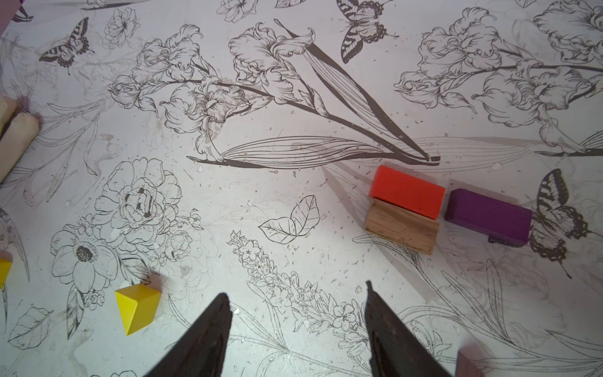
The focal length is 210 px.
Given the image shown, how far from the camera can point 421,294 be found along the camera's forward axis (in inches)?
7.67

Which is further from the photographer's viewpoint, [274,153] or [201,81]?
[201,81]

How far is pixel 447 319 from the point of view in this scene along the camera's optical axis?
0.189m

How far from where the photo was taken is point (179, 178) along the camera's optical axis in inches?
9.76

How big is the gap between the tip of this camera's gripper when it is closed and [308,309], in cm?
12.6

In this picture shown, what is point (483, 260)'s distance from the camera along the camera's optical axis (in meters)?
0.193

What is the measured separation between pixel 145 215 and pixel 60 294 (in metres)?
0.126

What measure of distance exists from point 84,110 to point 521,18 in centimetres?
53.8

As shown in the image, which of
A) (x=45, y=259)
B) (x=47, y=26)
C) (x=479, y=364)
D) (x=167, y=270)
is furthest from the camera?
(x=47, y=26)

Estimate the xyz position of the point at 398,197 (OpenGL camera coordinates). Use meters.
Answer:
(0.095, -0.011, -0.198)

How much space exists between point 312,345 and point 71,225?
308mm

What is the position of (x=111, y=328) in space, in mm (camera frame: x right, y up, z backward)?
(-198, -143, -227)

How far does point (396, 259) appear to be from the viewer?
20.3 centimetres

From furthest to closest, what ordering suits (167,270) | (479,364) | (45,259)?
(45,259) > (167,270) > (479,364)

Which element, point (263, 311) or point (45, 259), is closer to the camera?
point (263, 311)

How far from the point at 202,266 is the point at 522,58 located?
395mm

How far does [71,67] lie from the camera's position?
301 mm

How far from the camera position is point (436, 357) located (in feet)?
0.606

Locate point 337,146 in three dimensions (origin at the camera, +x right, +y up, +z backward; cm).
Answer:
(4.5, 3.9, -23.1)

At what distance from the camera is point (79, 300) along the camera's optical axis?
237mm

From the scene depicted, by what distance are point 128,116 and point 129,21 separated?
0.141 m

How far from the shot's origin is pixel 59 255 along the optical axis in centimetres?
25.0

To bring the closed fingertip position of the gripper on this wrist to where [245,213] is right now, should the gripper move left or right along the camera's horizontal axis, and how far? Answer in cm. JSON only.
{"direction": "left", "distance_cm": 5.5}

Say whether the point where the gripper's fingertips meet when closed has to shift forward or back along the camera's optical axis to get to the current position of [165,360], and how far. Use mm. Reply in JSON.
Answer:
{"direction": "back", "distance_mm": 33}

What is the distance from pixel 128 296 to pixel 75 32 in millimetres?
370

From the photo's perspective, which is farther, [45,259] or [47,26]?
[47,26]

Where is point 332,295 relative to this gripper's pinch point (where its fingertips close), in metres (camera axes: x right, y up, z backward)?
(0.034, -0.048, -0.109)
